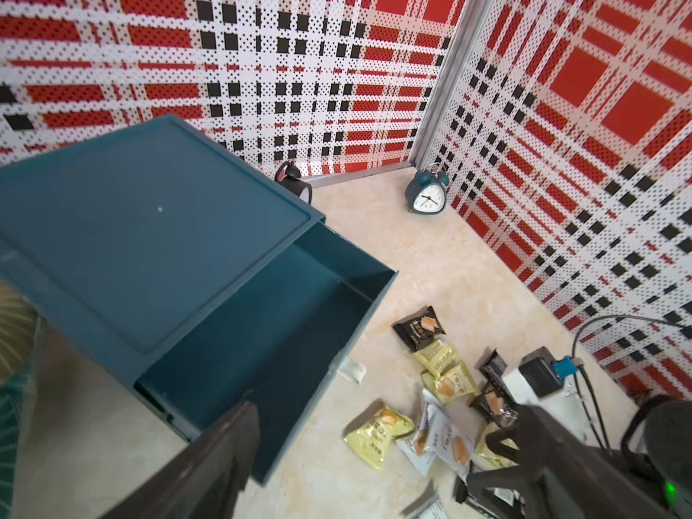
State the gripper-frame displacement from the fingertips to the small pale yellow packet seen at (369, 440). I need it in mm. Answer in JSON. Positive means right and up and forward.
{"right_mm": -18, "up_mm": -271, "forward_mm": 167}
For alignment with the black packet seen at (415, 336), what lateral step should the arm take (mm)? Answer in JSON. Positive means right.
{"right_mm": 52}
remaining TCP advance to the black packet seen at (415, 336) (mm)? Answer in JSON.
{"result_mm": 308}
